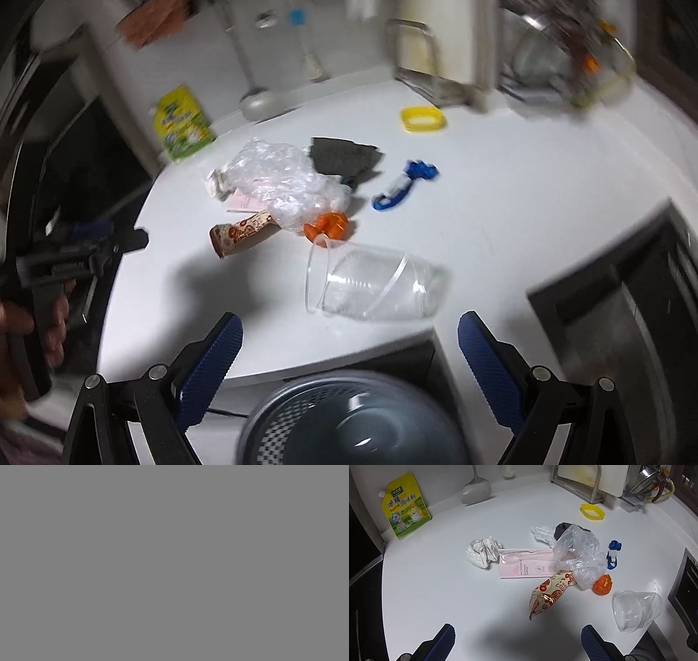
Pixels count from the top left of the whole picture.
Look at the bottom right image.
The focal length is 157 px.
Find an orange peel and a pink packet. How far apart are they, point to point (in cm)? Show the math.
Orange peel: at (602, 585), depth ≈ 25.0 cm
Pink packet: at (526, 567), depth ≈ 28.7 cm
Difference in the image plane ≈ 13.8 cm
Depth difference = 28.7 - 25.0 = 3.7 cm
Total distance = √(difference in the image plane² + depth difference²) = √(13.8² + 3.7²) = 14.3 cm
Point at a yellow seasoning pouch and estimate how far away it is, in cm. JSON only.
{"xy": [404, 509], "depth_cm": 33.0}
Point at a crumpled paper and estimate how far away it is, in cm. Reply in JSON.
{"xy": [483, 553], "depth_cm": 27.4}
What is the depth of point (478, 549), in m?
0.274
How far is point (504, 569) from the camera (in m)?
0.294
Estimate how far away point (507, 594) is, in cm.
26.9
